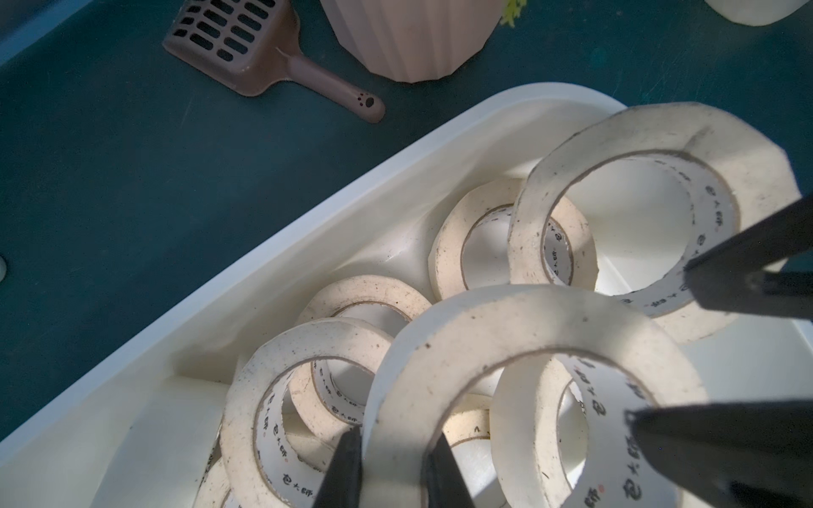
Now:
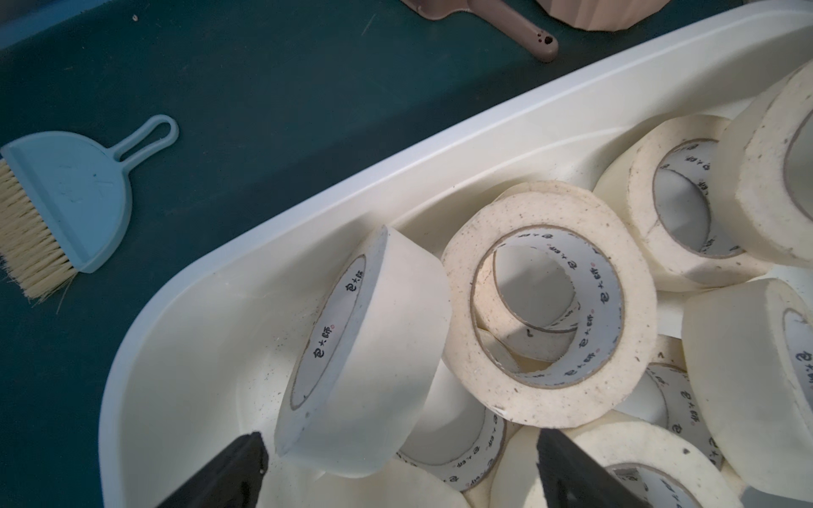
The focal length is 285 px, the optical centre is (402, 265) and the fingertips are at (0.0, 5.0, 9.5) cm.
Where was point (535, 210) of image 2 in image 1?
[307, 344]
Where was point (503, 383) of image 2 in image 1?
out of view
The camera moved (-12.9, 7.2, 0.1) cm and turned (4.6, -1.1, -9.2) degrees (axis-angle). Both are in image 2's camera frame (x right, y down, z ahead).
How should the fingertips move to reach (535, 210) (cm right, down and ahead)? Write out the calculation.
Same point in image 1: (307, 344)
Lens distortion: small
Without the rotation = (307, 344) rotated by (-4.6, 1.1, 9.2) degrees = (297, 352)
Parallax in x = 297 - 535 = -238 px
Pixels from centre = 297 - 402 = -105 px
Depth = (focal length * move right - pixels from centre * move ahead) / parallax = (285 * (-12.9) - (-105) * 0.1) / (-238) = (-3676.5 - (-10.5)) / (-238) = -3666 / (-238) = 15.4 cm
Right of the camera: about 7.2 cm
Down from the camera: about -2.8 cm
Offset = (right, down, depth) - fingertips = (7.2, -2.8, 15.4) - (0.0, 5.0, 9.5) = (7.2, -7.8, 5.9) cm
Is that point where the fingertips would close? no
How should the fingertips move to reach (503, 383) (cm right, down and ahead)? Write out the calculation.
Same point in image 1: out of view, so can't triangulate
Depth by eye: about 14.2 cm
Right of the camera: about 5.0 cm
Down from the camera: about 5.5 cm
Offset = (right, down, depth) - fingertips = (5.0, 5.5, 14.2) - (0.0, 5.0, 9.5) = (5.0, 0.5, 4.7) cm
Is that point where the fingertips would close? no
